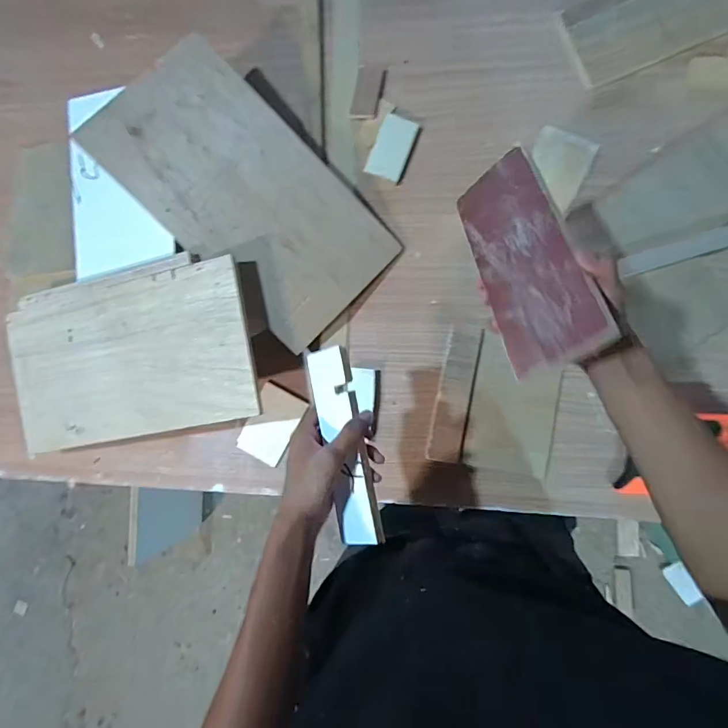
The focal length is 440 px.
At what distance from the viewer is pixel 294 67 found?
2.377ft

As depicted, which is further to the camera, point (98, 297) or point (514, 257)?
point (98, 297)

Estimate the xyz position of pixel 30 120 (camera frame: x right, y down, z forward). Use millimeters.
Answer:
(-614, -448, 805)

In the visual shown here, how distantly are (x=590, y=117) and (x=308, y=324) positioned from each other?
1.714 feet

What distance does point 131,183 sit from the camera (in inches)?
23.62

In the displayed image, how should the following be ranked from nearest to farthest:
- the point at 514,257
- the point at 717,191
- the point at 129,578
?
the point at 514,257 < the point at 717,191 < the point at 129,578

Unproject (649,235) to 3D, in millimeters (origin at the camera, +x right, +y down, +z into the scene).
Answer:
(410, -184, 628)

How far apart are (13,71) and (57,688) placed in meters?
1.783

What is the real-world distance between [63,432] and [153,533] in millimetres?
904

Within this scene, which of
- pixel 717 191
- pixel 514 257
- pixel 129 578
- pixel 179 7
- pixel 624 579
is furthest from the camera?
pixel 129 578

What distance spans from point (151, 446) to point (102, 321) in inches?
8.19

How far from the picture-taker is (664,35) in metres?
0.633

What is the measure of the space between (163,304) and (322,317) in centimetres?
23.0

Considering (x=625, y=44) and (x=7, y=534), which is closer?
(x=625, y=44)

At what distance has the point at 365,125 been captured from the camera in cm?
69.9

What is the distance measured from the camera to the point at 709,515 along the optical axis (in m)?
0.342

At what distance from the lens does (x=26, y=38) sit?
784mm

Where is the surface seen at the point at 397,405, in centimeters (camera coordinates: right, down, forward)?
(5.1, 6.4, 66.5)

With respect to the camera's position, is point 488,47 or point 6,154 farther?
point 6,154

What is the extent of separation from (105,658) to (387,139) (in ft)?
5.809

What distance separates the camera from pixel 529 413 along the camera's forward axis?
63.7 centimetres

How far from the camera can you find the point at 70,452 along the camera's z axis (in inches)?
28.32

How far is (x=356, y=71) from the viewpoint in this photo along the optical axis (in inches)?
27.38
